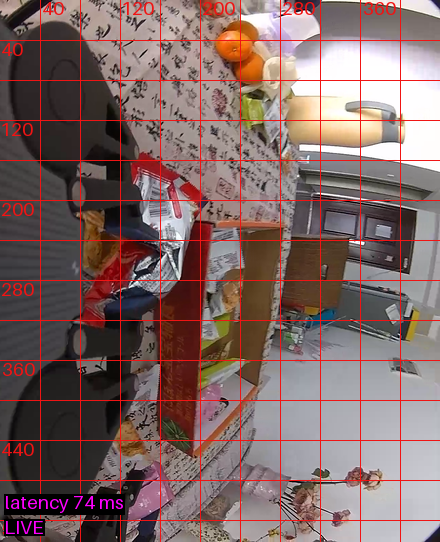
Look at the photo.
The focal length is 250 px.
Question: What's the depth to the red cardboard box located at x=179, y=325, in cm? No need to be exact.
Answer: 26 cm

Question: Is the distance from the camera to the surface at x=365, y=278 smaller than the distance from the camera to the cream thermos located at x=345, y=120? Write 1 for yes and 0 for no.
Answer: 0

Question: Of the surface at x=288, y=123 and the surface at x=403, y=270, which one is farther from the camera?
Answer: the surface at x=403, y=270

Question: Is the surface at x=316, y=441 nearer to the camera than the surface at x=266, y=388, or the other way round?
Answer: the surface at x=316, y=441

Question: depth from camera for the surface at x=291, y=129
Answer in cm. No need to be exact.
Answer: 55 cm

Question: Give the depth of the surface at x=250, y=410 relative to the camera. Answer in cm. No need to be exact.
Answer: 79 cm

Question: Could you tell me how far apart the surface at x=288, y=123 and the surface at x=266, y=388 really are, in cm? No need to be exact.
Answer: 155 cm

